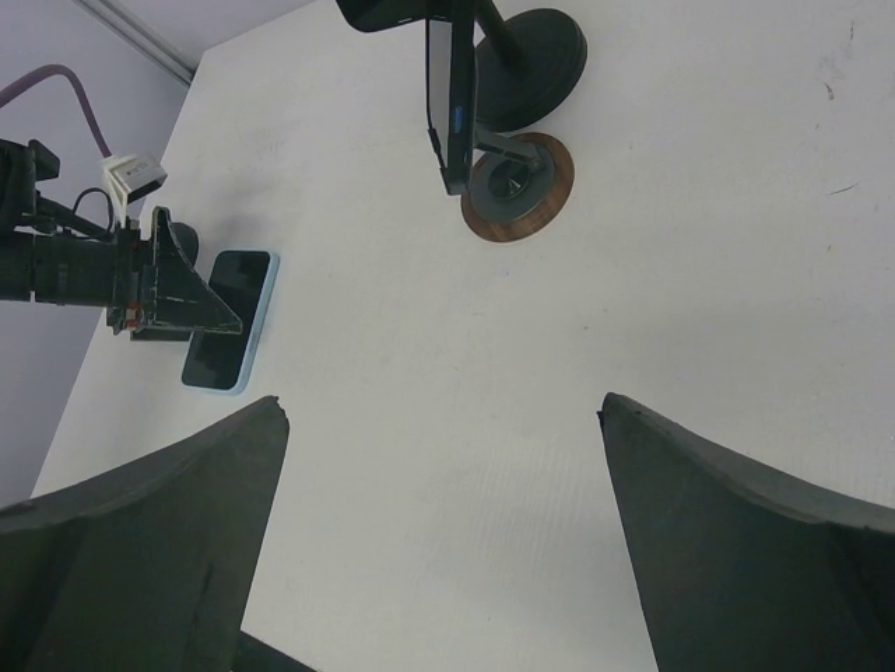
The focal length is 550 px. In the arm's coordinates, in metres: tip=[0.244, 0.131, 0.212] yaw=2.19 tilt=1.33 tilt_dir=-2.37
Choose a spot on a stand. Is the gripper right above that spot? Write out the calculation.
Stand: at (529, 55)
Spot straight below the gripper: (631, 494)
Gap right in the picture ≈ -0.031 m
Gap up in the picture ≈ 0.345 m
Picture right, in the arm's axes = (cos(yaw), sin(yaw)) = (cos(2.19), sin(2.19)) = (-0.580, 0.814)
Picture up, in the arm's axes = (-sin(yaw), cos(yaw)) = (-0.814, -0.580)
Move = gap right × picture right + gap up × picture up = -0.031 × (-0.580, 0.814) + 0.345 × (-0.814, -0.580) = (-0.263, -0.225) m
New position = tip + move = (0.244, 0.131) + (-0.263, -0.225) = (-0.019, -0.094) m
Distance to move = √((-0.263)² + (-0.225)²) = 0.346 m
Lined up (within 0.02 m)? 0.346 ≥ 0.02, so no
